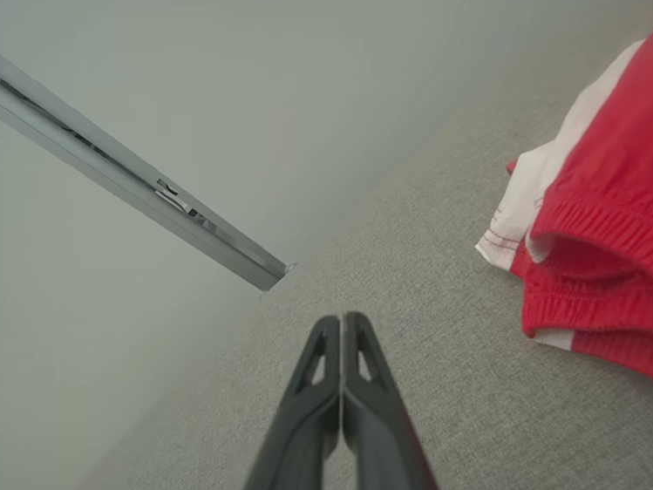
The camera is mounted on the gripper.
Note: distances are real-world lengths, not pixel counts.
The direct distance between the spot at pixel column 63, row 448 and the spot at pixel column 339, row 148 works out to 960 mm.
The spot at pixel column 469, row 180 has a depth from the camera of 322 mm.
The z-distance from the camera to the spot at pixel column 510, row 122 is 337 mm.
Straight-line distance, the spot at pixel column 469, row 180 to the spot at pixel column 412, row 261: 76 mm.
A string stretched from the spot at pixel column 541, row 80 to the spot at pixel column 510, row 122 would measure 46 mm.
